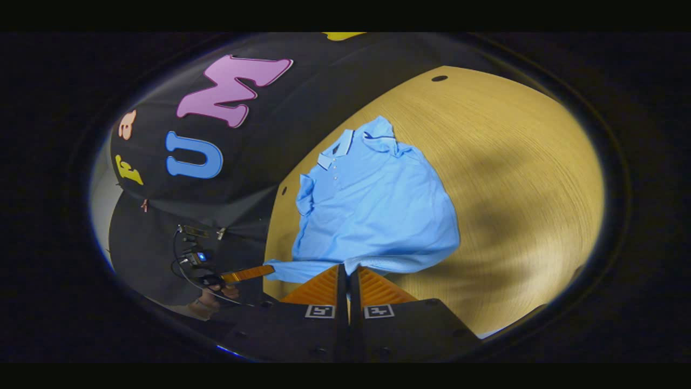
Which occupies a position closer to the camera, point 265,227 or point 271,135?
point 271,135

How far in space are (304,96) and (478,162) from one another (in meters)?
0.541

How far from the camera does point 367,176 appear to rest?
0.334m

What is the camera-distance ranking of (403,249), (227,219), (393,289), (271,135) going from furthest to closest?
(227,219), (271,135), (403,249), (393,289)

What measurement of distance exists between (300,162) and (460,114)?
27.79 inches

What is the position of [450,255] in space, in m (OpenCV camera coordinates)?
(0.134, 0.070, 0.167)

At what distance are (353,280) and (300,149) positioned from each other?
0.693m

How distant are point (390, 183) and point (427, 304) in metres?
0.247

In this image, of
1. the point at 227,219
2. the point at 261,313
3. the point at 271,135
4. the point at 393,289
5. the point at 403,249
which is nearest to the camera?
the point at 261,313

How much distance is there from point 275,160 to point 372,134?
51.4cm

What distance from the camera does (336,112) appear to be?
51.0cm

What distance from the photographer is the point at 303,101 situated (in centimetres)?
42.8

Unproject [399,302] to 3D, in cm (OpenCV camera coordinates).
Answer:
(3.3, 6.6, 7.9)

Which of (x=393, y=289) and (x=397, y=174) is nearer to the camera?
(x=393, y=289)

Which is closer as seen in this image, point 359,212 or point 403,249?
point 403,249

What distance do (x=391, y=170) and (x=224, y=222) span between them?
1065 millimetres

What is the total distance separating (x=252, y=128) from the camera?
18.55 inches

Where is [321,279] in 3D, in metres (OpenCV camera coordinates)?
(-0.019, 0.063, 0.114)

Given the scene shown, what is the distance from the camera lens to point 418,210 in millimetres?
227

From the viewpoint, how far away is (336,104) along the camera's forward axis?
47.2 cm

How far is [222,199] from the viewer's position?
732mm

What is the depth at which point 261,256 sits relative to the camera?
3.729 feet

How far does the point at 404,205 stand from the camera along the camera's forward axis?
251 millimetres
